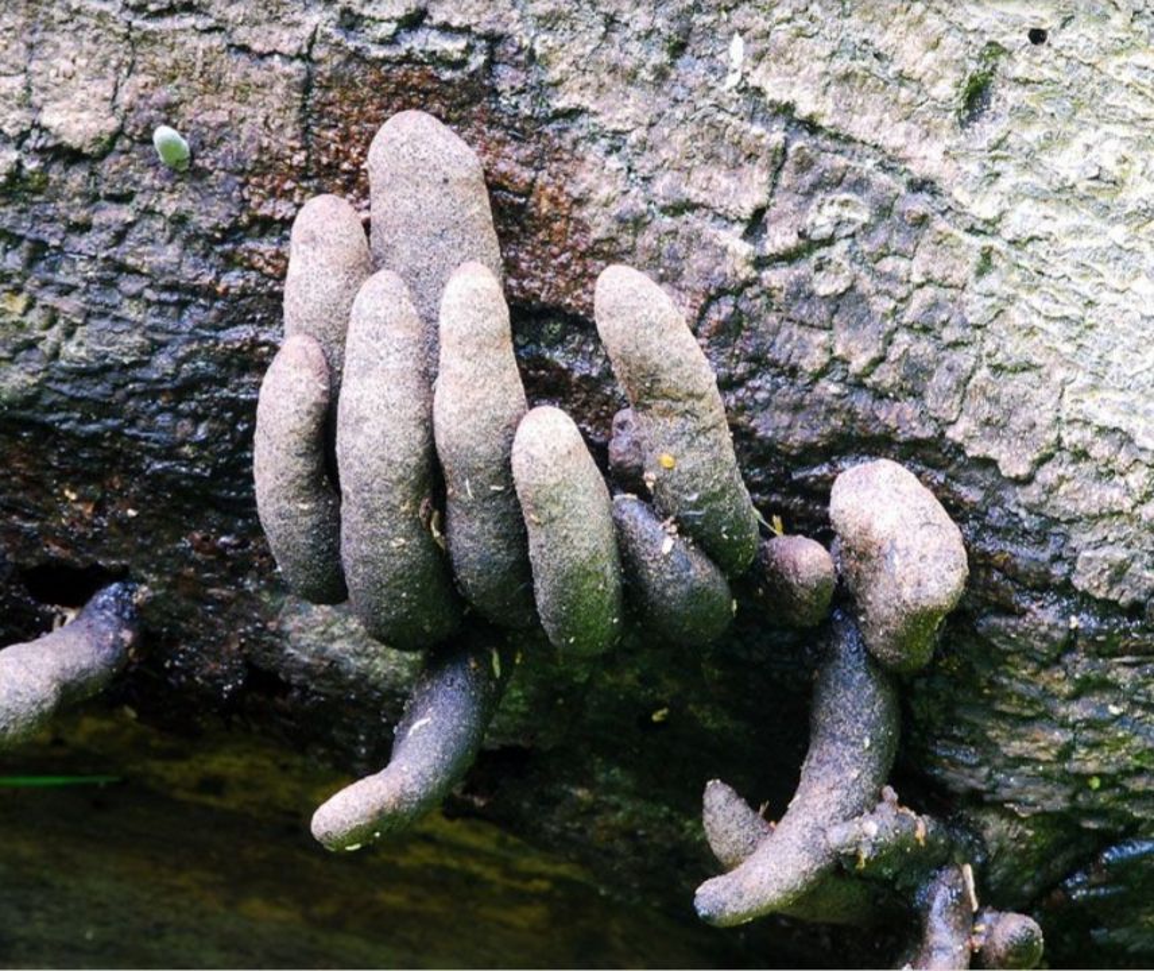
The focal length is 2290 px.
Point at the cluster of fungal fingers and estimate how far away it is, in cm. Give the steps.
Position in the image: (475, 467)
Opposite edges: (383, 127), (475, 753)
Span in pixels = √((475 - 383)² + (753 - 127)²) = 633 px
True span ≈ 9.0 cm
Distance from the camera = focal length × true span / span in pixels = 2290 × 9.0 / 633 = 32.6 cm
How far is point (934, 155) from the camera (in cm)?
35.7
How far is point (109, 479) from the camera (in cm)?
38.2
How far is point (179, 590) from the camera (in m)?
0.392
